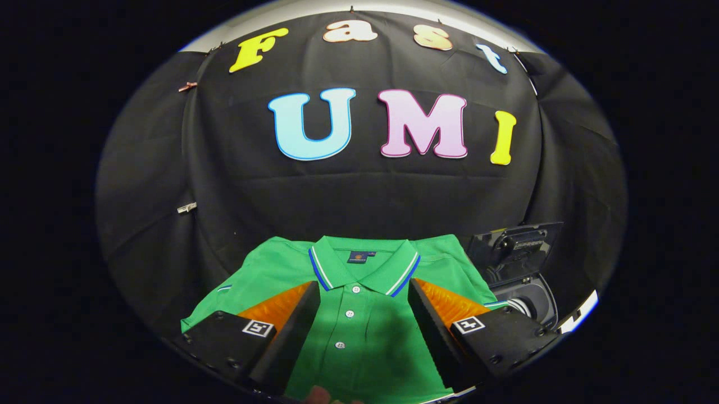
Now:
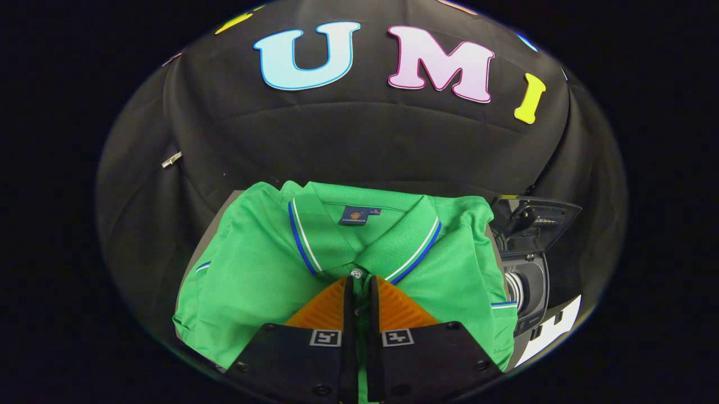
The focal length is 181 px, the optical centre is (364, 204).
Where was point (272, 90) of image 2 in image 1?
[286, 159]
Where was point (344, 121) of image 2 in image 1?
[346, 190]
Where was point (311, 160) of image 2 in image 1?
[318, 225]
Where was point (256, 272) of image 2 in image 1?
hidden
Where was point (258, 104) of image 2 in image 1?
[272, 170]
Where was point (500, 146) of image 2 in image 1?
[484, 193]
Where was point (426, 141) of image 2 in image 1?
[417, 202]
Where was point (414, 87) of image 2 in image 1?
[402, 154]
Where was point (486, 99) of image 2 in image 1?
[463, 153]
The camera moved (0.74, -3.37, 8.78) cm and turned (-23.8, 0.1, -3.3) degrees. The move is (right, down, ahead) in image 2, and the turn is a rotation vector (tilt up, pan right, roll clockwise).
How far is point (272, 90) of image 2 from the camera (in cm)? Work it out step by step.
In image 1: (286, 159)
Lens distortion: too large to triangulate
Estimated depth ≈ 41.6 cm
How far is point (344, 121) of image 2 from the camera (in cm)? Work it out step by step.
In image 1: (346, 190)
Lens distortion: too large to triangulate
Estimated depth ≈ 55.1 cm
